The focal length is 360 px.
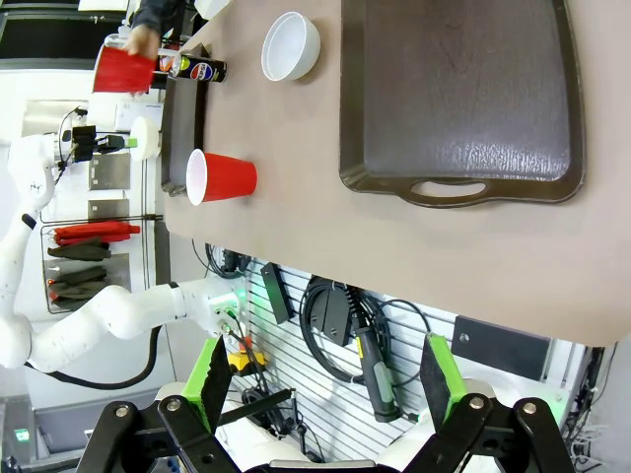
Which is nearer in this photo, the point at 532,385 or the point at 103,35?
the point at 532,385

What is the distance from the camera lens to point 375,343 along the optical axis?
59.8 cm

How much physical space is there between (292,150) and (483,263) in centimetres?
34.6

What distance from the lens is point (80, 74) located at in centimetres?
294.1

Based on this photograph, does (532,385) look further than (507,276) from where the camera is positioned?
Yes

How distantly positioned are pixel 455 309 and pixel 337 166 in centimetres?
24.5

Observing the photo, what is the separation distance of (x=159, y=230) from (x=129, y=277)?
701 mm

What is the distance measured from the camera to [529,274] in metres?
0.29

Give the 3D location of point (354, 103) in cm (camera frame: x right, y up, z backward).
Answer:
(4.3, 17.6, -42.6)

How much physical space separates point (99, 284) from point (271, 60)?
13.535 ft

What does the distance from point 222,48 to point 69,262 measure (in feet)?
12.49

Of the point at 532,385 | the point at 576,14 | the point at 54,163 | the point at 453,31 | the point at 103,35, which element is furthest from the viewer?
the point at 103,35

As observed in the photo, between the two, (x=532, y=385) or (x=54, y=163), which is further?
(x=54, y=163)

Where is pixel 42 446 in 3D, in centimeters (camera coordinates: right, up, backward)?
(-336.7, -246.2, -286.9)

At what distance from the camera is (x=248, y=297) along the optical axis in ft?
3.26

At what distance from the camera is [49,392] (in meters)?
3.16

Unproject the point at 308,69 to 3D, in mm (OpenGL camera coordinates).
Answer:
(-18, 258, -486)

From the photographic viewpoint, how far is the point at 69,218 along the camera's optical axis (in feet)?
10.96

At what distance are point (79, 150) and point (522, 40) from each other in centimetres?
88.8

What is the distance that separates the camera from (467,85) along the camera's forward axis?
1.048 feet

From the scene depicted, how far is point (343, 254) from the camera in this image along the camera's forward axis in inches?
19.10

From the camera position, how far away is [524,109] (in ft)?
0.91

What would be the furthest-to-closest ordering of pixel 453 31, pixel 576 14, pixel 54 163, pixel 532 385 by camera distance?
pixel 54 163 > pixel 532 385 > pixel 453 31 > pixel 576 14
